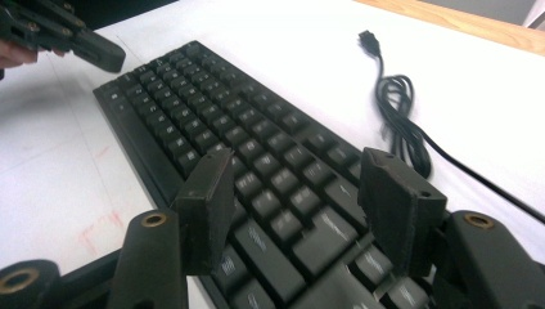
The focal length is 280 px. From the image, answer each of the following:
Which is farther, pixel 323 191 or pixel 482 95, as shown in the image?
pixel 482 95

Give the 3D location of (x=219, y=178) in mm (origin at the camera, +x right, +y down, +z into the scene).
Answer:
(-15, 7, 82)

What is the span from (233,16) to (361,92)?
24.6 centimetres

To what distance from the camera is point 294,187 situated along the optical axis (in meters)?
0.174

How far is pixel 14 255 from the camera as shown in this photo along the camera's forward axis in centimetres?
18.7

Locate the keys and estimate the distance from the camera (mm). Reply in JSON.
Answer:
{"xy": [257, 140], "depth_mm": 209}

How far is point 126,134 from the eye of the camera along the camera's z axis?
235 millimetres

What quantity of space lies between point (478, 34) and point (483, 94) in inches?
4.49

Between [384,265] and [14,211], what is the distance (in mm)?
264

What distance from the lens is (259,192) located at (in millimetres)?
175

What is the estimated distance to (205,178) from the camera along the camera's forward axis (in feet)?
0.265

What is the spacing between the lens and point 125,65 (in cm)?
34.6

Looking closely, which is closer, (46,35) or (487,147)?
(487,147)

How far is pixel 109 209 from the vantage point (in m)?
0.204

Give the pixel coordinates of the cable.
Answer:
(399, 121)

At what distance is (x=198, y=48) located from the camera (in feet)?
1.037

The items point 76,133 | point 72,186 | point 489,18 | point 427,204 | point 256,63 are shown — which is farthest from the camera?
point 489,18

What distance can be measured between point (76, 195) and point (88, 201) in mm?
14

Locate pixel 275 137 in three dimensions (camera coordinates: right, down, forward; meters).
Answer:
(0.003, -0.012, 0.204)
